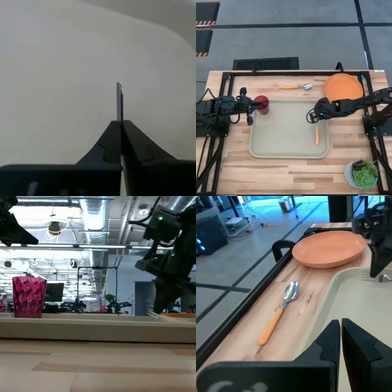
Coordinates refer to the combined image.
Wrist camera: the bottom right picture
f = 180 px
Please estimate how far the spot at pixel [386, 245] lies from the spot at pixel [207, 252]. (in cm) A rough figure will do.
I'd say 356 cm.
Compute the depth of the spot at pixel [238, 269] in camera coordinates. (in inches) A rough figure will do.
About 105 in from the camera.
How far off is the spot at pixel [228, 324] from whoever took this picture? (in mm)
433 mm, roughly.
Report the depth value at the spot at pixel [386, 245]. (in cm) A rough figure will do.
About 29 cm from the camera.
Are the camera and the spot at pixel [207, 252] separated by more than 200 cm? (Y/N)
Y
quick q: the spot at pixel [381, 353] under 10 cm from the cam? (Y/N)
Y
